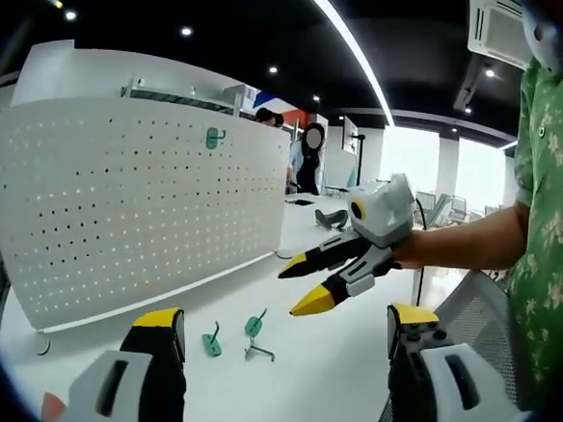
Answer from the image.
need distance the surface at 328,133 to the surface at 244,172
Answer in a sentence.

The surface at 328,133 and the surface at 244,172 sit about 548.0 cm from each other.

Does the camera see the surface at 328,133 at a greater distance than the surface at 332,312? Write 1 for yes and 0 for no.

1

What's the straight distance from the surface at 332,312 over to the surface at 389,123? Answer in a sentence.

Taking depth into account, the surface at 332,312 and the surface at 389,123 are 557.2 cm apart.

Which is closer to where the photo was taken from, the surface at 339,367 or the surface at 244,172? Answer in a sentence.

Comparing the surface at 339,367 with the surface at 244,172, the nearer to the camera is the surface at 339,367.

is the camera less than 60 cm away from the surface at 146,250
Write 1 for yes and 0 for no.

1

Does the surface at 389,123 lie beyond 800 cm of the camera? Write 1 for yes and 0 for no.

0

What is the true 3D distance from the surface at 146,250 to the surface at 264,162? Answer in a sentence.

The 3D distance between the surface at 146,250 and the surface at 264,162 comes to 35.1 cm.

